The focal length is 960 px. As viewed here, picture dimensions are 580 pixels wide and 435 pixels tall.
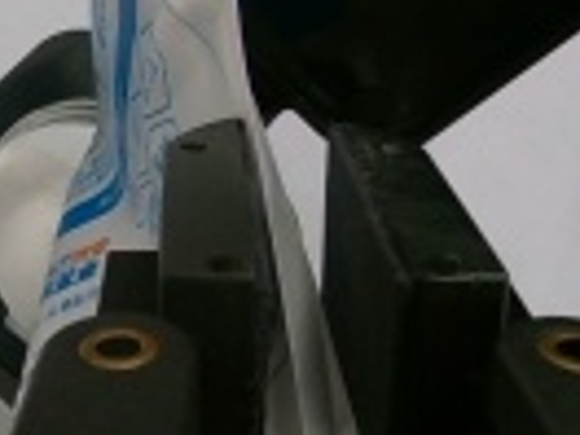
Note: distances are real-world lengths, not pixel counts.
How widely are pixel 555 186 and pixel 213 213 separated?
329 millimetres

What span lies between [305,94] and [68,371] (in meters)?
0.14

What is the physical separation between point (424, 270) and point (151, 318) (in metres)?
0.02

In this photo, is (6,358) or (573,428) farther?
(6,358)

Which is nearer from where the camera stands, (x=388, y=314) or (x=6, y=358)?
(x=388, y=314)

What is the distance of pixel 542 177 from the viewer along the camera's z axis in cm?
39.6

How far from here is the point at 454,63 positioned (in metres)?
0.19

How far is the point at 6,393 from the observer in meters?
0.17

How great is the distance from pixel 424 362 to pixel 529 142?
1.081 feet

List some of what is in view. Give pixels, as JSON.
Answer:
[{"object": "white pouch", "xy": [142, 134]}]

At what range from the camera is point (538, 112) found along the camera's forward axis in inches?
16.11

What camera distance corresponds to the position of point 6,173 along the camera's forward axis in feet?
0.60

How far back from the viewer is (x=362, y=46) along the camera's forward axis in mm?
198

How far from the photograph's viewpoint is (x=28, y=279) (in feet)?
0.57

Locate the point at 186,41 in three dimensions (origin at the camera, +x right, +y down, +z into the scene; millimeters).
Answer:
(-14, -23, 123)

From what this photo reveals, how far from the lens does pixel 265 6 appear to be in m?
0.20

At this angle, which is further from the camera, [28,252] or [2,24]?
[2,24]

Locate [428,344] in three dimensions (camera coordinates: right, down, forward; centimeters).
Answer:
(1.2, 1.1, 8.3)
